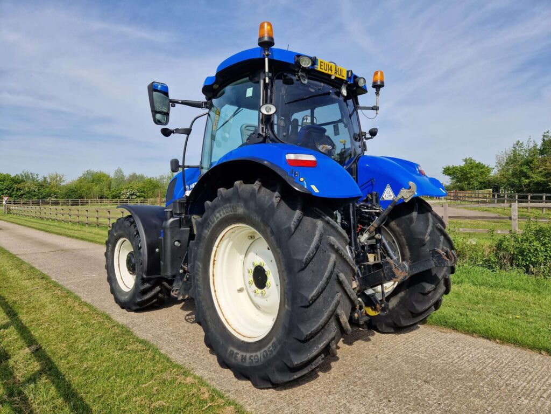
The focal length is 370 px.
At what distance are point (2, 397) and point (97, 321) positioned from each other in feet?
4.99

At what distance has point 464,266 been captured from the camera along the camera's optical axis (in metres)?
6.62

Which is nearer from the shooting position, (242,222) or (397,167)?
(242,222)

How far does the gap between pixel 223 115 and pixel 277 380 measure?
254 centimetres

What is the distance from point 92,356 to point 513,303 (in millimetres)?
4716

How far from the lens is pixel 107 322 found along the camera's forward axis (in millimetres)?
4043

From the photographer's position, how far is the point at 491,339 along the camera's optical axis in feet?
11.5

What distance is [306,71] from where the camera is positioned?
11.0 feet

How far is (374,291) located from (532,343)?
58.6 inches

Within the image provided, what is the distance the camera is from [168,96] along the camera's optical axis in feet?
12.7

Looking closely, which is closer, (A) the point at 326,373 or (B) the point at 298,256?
(B) the point at 298,256

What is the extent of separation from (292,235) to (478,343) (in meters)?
2.34

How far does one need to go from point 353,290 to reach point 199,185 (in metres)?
1.70

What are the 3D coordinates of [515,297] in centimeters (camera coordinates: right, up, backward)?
(312, -118, -476)

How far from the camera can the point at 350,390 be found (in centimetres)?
259

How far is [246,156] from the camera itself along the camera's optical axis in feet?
9.06

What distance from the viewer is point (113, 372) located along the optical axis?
288 cm

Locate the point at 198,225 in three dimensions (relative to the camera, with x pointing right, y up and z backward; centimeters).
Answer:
(-64, -16, -307)

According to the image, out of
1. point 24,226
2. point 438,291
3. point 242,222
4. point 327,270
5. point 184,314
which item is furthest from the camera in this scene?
point 24,226

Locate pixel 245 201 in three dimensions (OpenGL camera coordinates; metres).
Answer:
(-0.22, 0.04, -2.65)

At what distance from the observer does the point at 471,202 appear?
30.2 metres

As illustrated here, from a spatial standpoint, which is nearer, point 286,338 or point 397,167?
point 286,338

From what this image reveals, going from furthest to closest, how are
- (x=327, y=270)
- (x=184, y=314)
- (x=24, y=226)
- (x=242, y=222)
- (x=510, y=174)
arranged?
(x=510, y=174), (x=24, y=226), (x=184, y=314), (x=242, y=222), (x=327, y=270)
